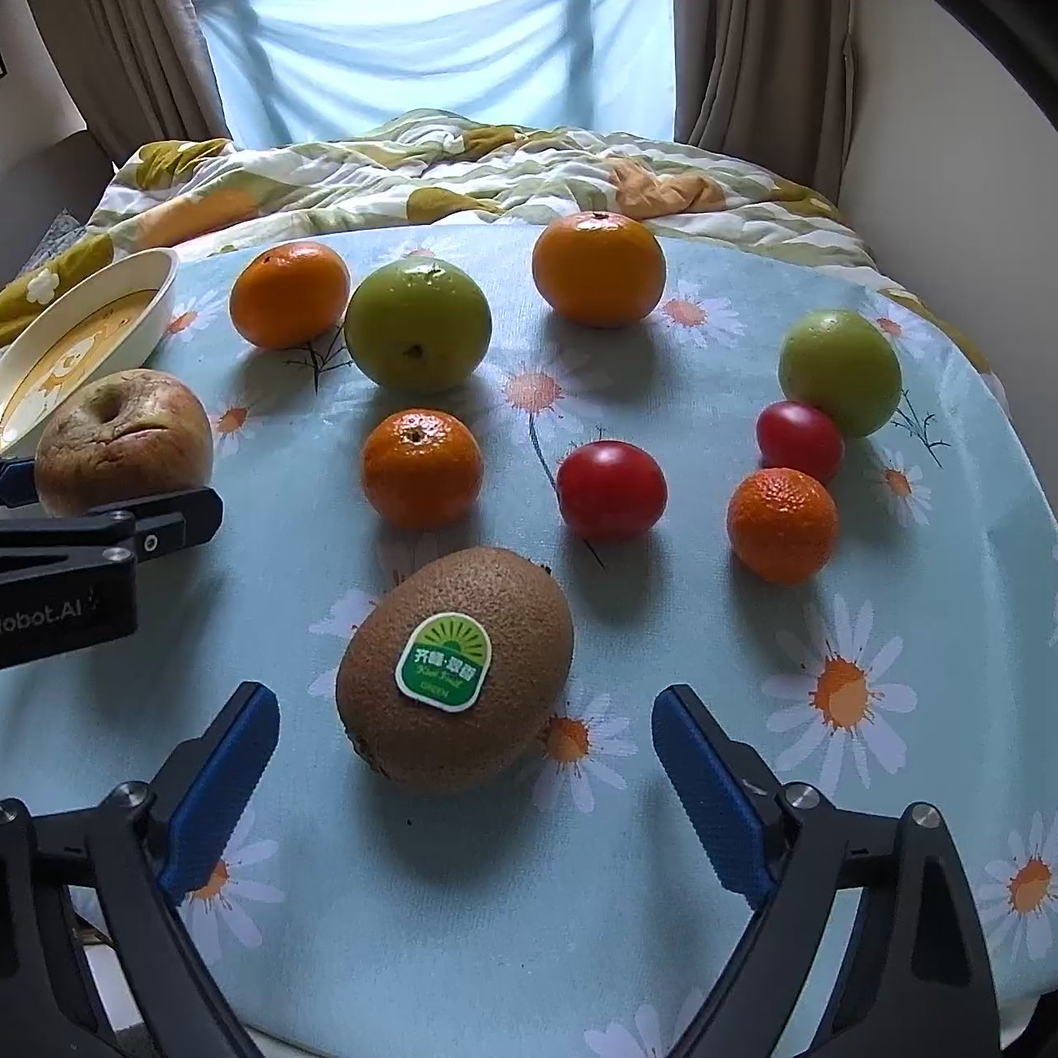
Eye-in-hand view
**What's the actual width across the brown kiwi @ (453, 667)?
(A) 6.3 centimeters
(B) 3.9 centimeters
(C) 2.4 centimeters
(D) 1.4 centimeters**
(A)

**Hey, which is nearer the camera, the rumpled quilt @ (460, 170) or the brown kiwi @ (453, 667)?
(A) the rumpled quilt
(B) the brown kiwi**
(B)

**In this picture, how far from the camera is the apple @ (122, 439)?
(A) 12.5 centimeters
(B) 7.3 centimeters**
(A)

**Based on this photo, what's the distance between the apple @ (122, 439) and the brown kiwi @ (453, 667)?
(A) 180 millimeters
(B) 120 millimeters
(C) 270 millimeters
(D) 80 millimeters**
(B)

